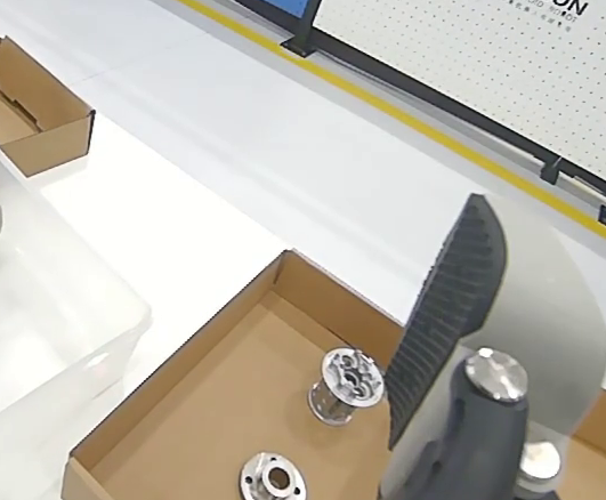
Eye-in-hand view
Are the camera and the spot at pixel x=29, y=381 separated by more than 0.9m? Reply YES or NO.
NO.
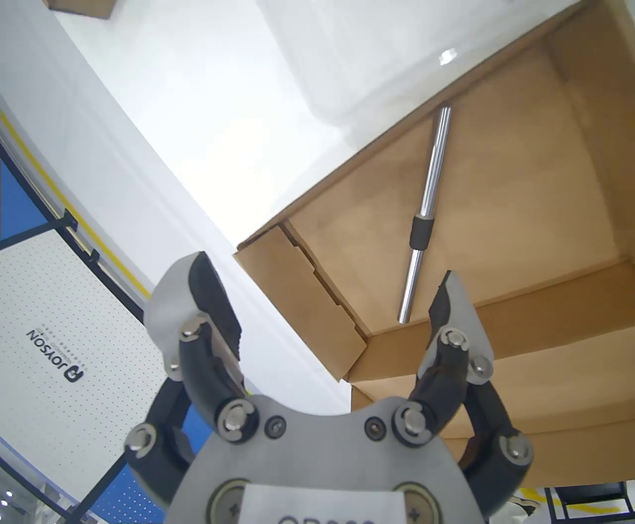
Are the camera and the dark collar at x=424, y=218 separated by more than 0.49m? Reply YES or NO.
NO.
